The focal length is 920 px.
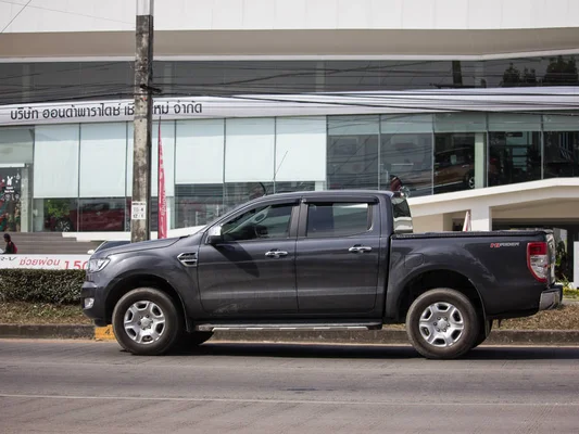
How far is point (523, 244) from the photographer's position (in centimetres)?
1051

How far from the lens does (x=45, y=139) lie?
3569 cm

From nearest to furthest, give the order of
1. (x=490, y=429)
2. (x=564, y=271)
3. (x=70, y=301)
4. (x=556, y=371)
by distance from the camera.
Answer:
(x=490, y=429), (x=556, y=371), (x=70, y=301), (x=564, y=271)

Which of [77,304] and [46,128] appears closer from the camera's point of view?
[77,304]

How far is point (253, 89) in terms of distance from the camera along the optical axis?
33588 mm

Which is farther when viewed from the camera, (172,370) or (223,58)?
(223,58)

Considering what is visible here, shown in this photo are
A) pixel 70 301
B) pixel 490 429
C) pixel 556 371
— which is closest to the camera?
pixel 490 429

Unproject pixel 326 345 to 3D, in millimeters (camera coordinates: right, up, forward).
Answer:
(525, -1830, 13087)

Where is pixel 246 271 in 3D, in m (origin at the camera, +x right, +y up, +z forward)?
(-0.52, -0.66, 11.10)

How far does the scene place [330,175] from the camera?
109ft

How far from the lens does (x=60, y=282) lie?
1608 centimetres

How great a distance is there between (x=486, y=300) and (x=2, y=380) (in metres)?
5.37

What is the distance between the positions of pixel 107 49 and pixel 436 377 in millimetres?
27842

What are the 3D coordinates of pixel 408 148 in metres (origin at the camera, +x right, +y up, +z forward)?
(4.29, 2.48, 33.03)

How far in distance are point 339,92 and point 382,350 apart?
22.0m

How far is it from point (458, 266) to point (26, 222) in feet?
91.7

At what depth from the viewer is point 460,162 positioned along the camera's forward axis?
32938 millimetres

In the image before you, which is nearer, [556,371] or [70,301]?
[556,371]

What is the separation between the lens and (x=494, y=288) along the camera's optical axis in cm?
1052

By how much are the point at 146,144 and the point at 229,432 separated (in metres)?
10.2

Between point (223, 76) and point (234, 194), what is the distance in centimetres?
438

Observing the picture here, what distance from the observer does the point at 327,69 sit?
33.7 metres

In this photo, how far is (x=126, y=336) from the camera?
11.6 metres
